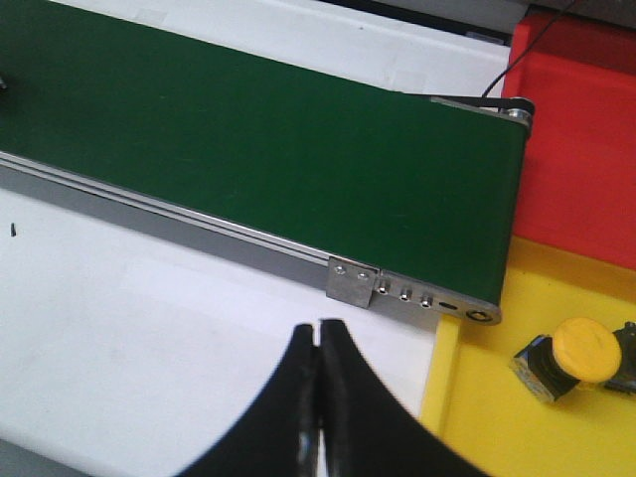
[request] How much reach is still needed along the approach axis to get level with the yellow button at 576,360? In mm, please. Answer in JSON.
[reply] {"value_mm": 142}
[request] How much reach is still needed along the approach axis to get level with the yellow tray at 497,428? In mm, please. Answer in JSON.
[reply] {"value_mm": 169}
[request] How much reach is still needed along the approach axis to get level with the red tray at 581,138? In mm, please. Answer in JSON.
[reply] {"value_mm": 359}
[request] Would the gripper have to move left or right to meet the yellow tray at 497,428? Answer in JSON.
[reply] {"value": "right"}
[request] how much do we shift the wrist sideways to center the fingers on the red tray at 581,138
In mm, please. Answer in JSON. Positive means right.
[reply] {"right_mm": 240}
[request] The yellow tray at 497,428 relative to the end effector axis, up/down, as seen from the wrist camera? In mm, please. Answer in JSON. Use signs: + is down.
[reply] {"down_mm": 175}
